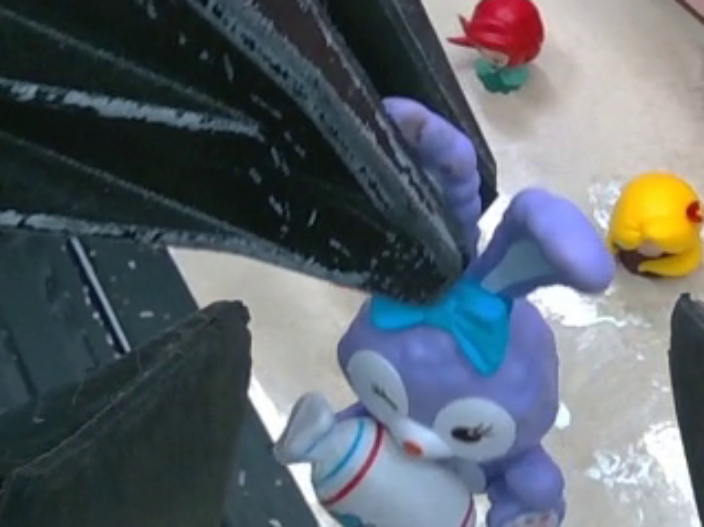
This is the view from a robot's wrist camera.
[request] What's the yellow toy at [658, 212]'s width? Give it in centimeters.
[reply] About 3.5 cm.
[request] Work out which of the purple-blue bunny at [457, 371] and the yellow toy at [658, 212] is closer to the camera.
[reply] The purple-blue bunny.
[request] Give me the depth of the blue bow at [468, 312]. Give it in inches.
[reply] About 4.7 in.
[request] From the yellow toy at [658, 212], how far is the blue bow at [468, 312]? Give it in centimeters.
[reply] About 22.7 cm.
